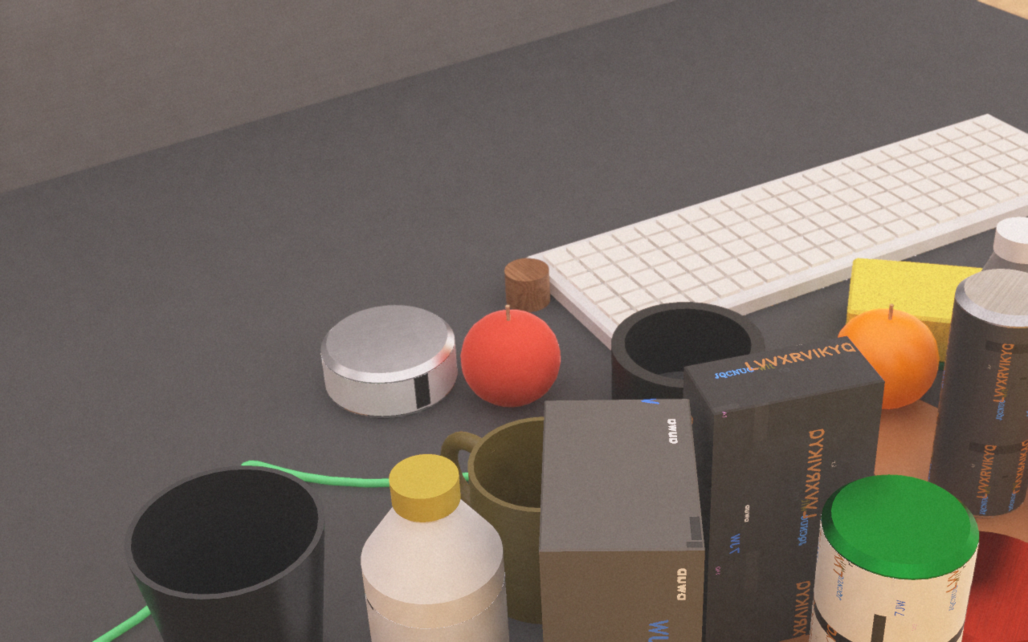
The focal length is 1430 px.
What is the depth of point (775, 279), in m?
0.981
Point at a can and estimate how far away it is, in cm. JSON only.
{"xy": [985, 396], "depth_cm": 74.4}
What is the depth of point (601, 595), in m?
0.575
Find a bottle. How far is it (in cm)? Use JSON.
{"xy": [434, 562], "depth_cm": 61.2}
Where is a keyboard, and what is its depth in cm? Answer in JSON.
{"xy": [800, 228], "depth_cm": 103.3}
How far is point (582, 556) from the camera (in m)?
0.564
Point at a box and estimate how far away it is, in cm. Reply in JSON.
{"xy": [620, 522], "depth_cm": 57.5}
